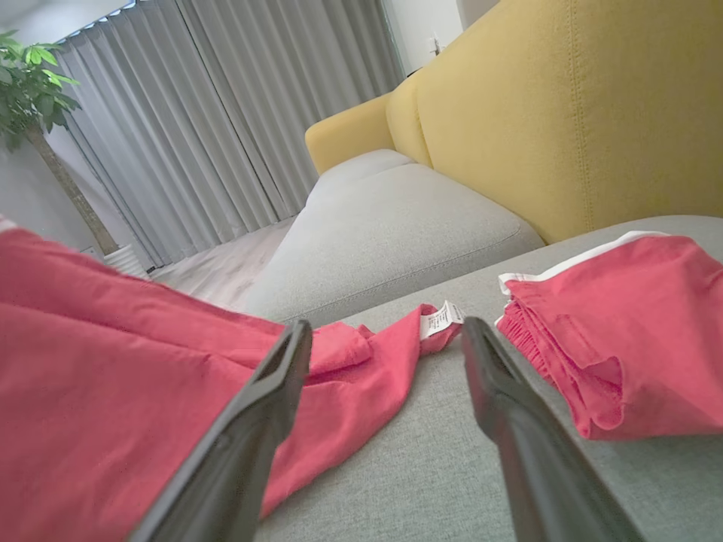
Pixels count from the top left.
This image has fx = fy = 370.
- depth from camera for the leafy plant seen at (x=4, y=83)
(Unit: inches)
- 98.2 in
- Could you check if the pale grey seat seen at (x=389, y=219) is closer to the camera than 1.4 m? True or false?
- True
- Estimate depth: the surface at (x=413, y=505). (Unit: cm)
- 18.4 cm
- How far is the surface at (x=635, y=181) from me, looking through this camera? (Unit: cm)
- 48.2 cm
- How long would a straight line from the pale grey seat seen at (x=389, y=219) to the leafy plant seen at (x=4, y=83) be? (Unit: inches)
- 122.9 in
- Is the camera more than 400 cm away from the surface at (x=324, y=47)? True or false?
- False
